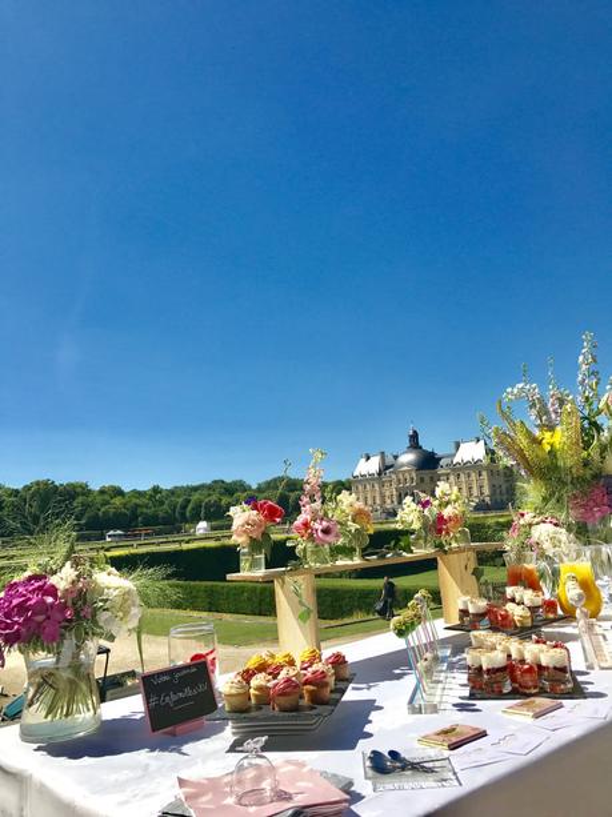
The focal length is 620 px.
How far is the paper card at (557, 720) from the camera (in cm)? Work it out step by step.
Endpoints: (536, 726), (573, 715)
Physical span ≈ 12.1 cm
Apparent span = sqrt((573 - 536)^2 + (726 - 715)^2) = 39 px
Distance = focal length * physical span / apparent span = 620 * 12.1 / 39 = 192.4 cm
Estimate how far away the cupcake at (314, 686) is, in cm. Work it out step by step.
Endpoints: (316, 669), (316, 704)
Physical span ≈ 12.1 cm
Apparent span = 704 - 669 = 35 px
Distance = focal length * physical span / apparent span = 620 * 12.1 / 35 = 214.3 cm
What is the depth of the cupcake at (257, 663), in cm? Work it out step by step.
Endpoints: (246, 662), (270, 662)
Physical span ≈ 9.4 cm
Apparent span = 270 - 246 = 24 px
Distance = focal length * physical span / apparent span = 620 * 9.4 / 24 = 242.8 cm
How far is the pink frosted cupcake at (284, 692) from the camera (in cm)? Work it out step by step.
Endpoints: (286, 676), (286, 712)
Physical span ≈ 11.9 cm
Apparent span = 712 - 676 = 36 px
Distance = focal length * physical span / apparent span = 620 * 11.9 / 36 = 204.9 cm
